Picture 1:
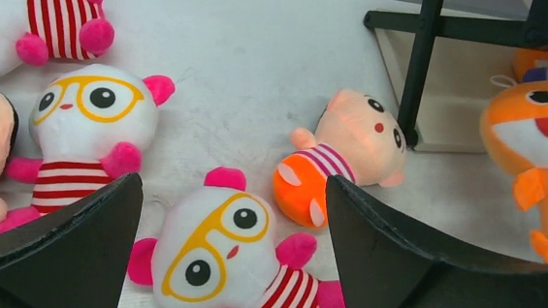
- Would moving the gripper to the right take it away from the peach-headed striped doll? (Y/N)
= N
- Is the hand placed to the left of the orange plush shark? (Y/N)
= Y
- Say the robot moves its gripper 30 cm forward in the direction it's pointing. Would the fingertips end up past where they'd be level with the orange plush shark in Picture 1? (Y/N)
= Y
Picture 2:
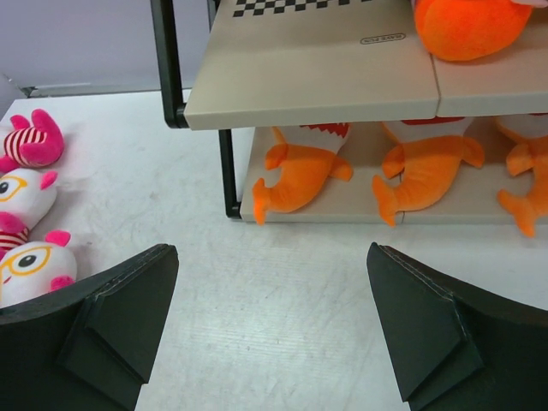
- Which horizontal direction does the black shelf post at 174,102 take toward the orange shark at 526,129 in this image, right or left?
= right
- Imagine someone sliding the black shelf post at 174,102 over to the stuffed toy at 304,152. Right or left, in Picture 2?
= right
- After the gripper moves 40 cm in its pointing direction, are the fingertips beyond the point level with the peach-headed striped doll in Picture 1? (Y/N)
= Y
